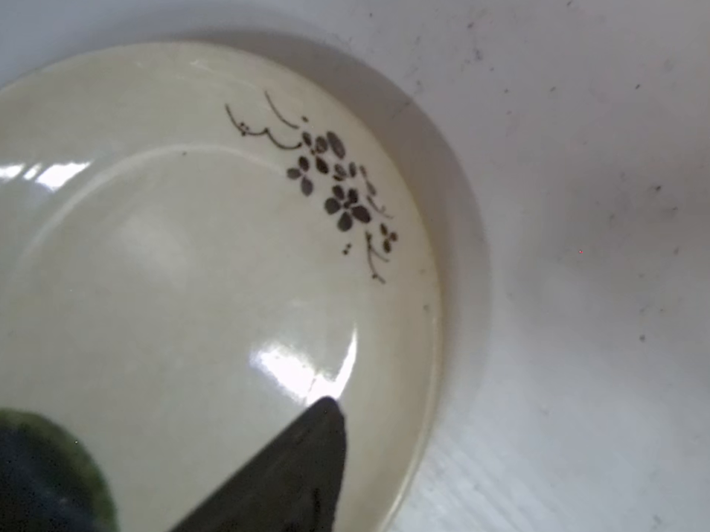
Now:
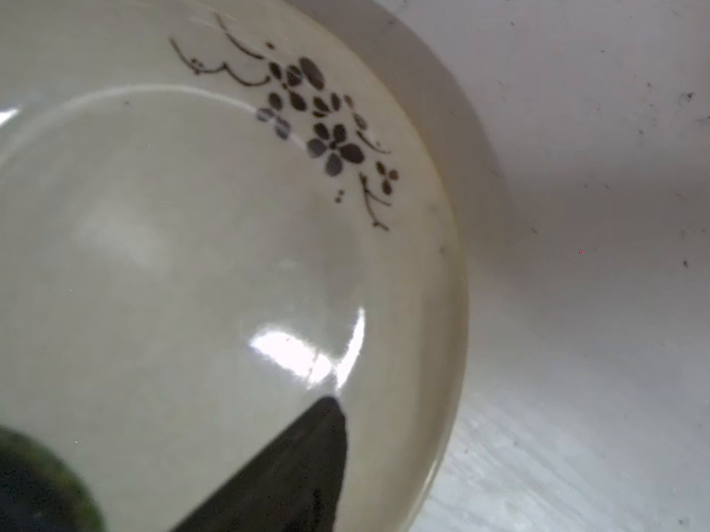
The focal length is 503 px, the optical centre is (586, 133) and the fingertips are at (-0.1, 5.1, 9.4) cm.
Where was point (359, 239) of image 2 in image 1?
[358, 288]
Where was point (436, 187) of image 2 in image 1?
[426, 252]
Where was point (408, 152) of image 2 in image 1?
[407, 220]
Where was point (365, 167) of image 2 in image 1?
[370, 227]
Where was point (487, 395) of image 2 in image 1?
[455, 440]
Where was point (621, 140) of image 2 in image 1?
[594, 221]
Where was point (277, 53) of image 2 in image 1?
[309, 125]
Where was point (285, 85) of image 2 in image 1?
[313, 151]
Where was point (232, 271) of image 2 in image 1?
[251, 304]
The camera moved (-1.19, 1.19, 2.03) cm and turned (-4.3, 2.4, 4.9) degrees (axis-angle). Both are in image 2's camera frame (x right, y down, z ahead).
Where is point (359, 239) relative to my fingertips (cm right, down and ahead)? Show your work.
In image 1: (358, 288)
Lens distortion: small, but non-square pixels can throw off triangulation
Depth ≈ 12.4 cm
Right of the camera = (x - centre x) * depth / focal length = (359 - 586) * 12.4 / 503 = -5.6 cm
Down from the camera = (y - centre y) * depth / focal length = (239 - 133) * 12.4 / 503 = 2.6 cm
Offset = (right, down, depth) - fingertips = (-5.6, 2.6, 12.4) - (-0.1, 5.1, 9.4) = (-5.5, -2.5, 3.0) cm
Between the fingers? no
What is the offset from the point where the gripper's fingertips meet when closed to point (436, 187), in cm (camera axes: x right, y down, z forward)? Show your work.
In image 1: (426, 252)
Lens distortion: small, but non-square pixels can throw off triangulation
Depth ≈ 11.7 cm
Right of the camera = (x - centre x) * depth / focal length = (436 - 586) * 11.7 / 503 = -3.5 cm
Down from the camera = (y - centre y) * depth / focal length = (187 - 133) * 11.7 / 503 = 1.3 cm
Offset = (right, down, depth) - fingertips = (-3.5, 1.3, 11.7) - (-0.1, 5.1, 9.4) = (-3.4, -3.8, 2.3) cm
Between the fingers? no
